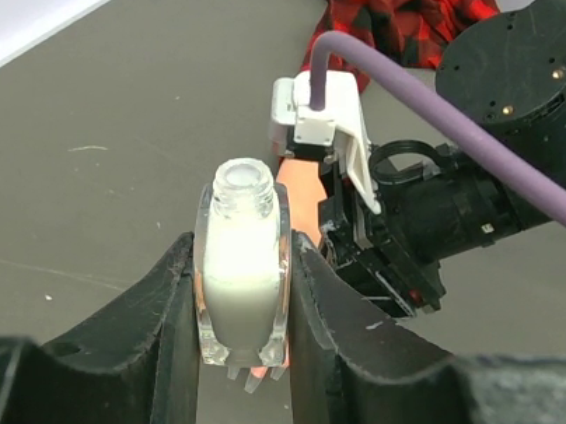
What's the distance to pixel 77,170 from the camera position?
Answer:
540 mm
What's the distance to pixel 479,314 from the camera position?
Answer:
456 mm
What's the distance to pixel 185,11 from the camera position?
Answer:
750 mm
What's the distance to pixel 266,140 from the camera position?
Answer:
580 mm
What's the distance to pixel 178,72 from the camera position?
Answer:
656 mm
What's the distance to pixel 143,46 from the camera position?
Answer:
689 mm
